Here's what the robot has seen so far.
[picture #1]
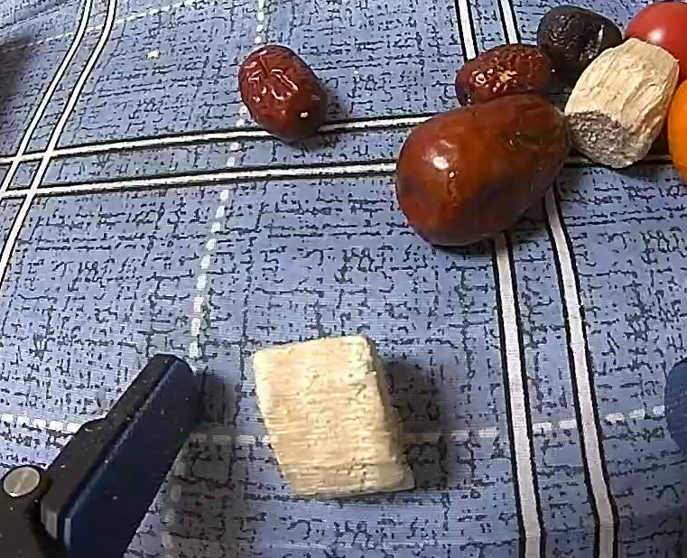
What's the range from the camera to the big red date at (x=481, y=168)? around 0.11 m
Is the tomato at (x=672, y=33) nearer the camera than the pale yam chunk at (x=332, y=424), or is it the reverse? the pale yam chunk
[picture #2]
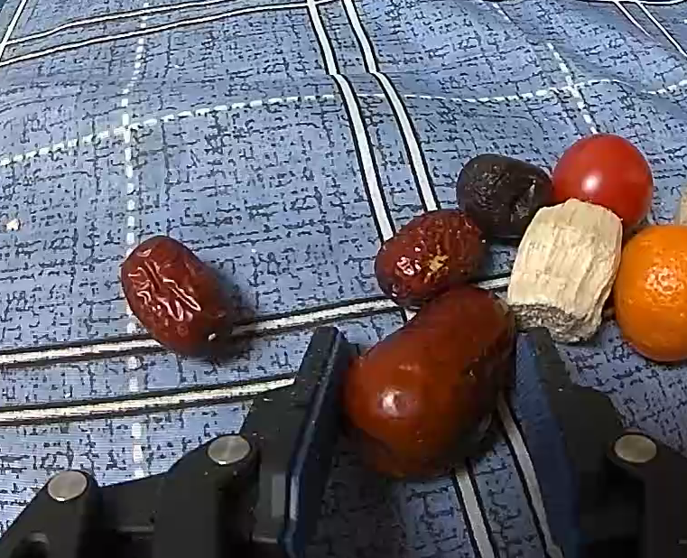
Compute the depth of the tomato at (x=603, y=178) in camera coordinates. around 0.13 m
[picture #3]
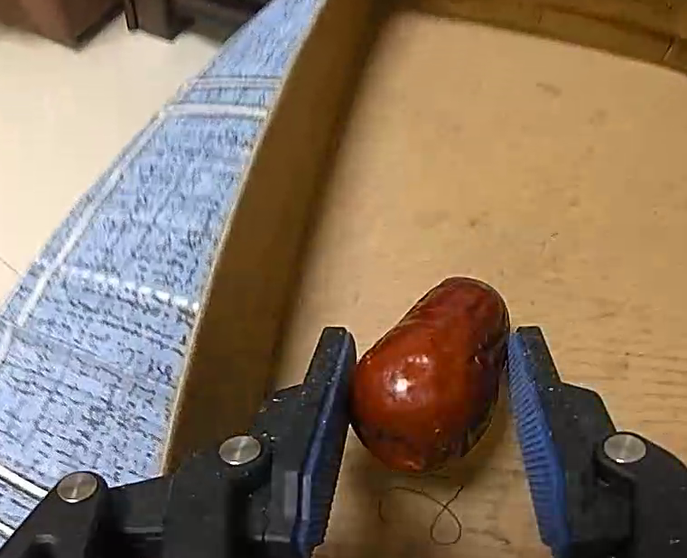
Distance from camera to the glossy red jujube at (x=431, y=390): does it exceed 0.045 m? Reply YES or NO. YES
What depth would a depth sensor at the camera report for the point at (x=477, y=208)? around 0.16 m
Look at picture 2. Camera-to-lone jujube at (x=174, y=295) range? around 0.12 m
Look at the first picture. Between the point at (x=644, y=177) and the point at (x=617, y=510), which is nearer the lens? the point at (x=617, y=510)
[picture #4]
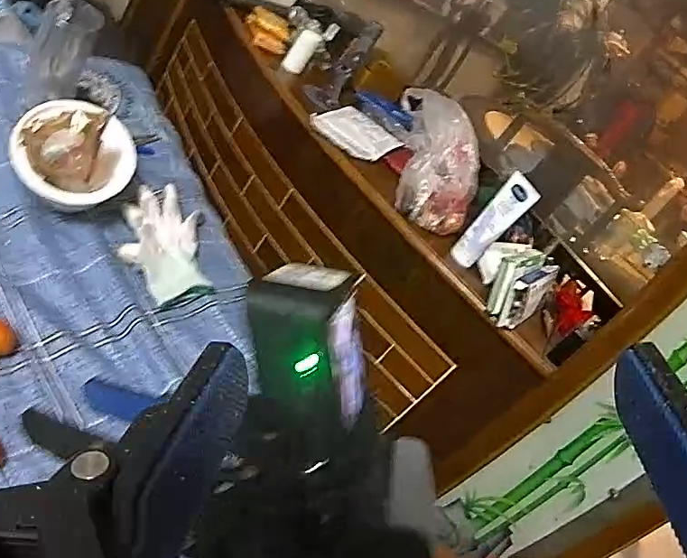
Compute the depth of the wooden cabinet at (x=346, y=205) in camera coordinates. around 0.89 m
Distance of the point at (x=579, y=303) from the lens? around 0.84 m
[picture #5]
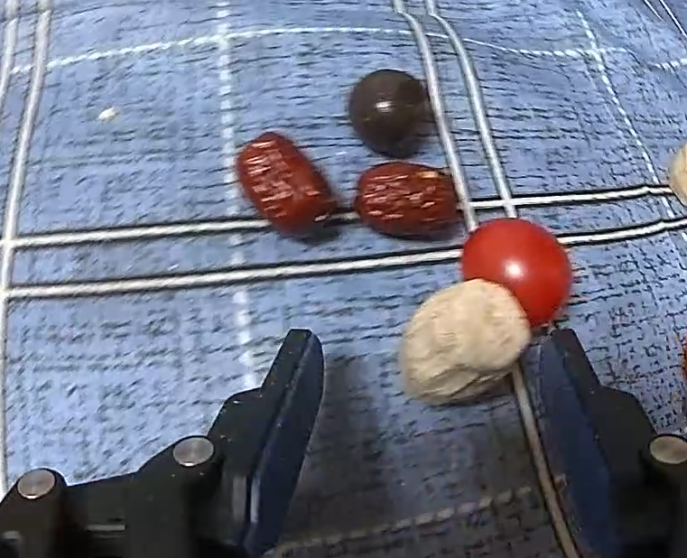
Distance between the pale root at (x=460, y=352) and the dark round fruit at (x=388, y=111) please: around 0.08 m
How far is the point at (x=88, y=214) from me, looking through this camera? around 0.15 m
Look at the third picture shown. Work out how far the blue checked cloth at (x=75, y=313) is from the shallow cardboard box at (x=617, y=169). around 0.18 m
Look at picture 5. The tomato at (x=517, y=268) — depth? around 0.14 m
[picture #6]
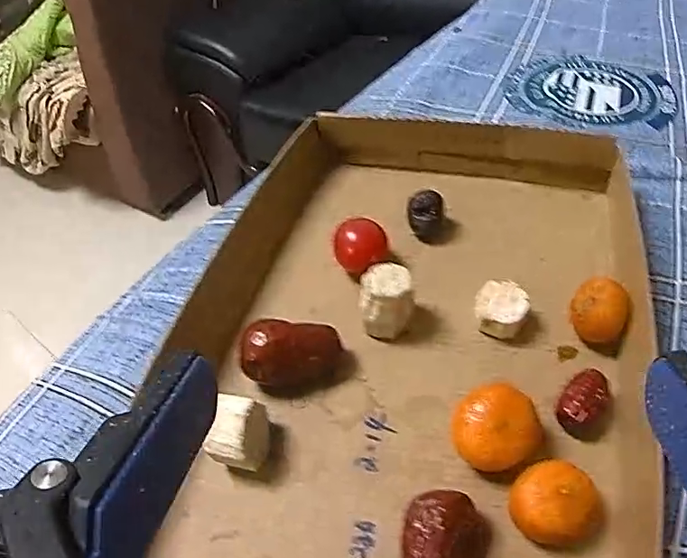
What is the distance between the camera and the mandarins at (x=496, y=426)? around 0.20 m
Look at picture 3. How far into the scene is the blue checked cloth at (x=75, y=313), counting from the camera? around 0.15 m
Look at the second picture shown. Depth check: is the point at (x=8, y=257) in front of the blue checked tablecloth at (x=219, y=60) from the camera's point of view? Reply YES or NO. YES
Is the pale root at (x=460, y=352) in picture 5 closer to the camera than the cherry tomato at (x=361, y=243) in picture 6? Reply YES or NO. YES
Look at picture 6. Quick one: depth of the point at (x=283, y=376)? around 0.25 m
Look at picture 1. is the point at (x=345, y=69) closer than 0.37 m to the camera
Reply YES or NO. YES
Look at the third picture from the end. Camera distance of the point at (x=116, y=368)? around 0.49 m
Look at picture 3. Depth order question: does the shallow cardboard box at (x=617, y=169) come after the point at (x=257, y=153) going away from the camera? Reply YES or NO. YES
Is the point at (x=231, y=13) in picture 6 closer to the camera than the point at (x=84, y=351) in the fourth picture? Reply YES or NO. NO
